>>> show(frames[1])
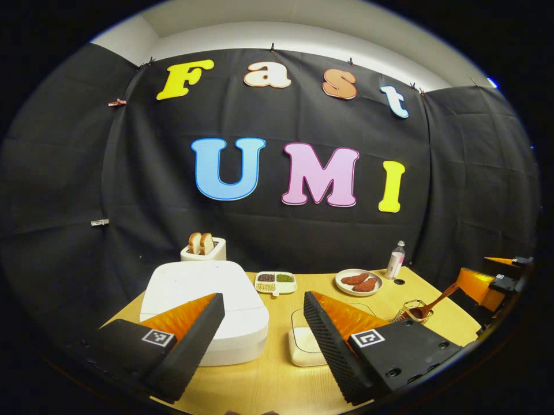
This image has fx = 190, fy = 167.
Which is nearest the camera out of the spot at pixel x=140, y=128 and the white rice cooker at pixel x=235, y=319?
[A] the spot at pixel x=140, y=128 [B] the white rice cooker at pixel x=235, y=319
B
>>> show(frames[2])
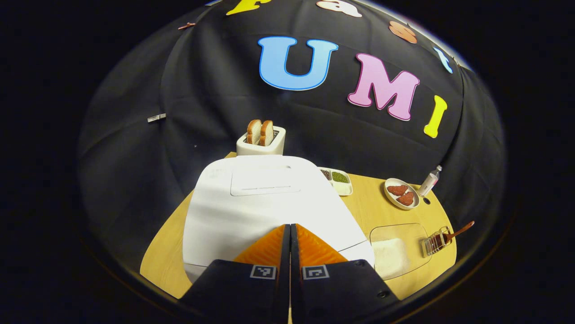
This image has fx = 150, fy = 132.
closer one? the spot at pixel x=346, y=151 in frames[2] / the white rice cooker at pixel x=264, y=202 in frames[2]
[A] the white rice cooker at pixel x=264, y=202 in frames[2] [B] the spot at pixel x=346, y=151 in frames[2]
A
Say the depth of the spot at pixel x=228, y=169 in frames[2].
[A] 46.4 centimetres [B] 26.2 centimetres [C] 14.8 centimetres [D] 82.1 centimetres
B
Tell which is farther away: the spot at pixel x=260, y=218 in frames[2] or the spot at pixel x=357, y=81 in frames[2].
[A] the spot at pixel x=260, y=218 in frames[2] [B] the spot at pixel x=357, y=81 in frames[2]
B
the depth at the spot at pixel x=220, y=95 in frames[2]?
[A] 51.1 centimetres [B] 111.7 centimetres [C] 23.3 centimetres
A
